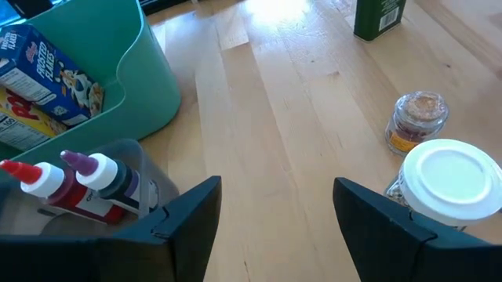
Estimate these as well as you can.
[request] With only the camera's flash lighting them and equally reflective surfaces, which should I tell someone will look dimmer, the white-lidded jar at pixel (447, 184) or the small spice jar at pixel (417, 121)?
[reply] The small spice jar.
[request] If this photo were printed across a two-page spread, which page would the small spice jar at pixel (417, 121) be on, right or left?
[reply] Right.
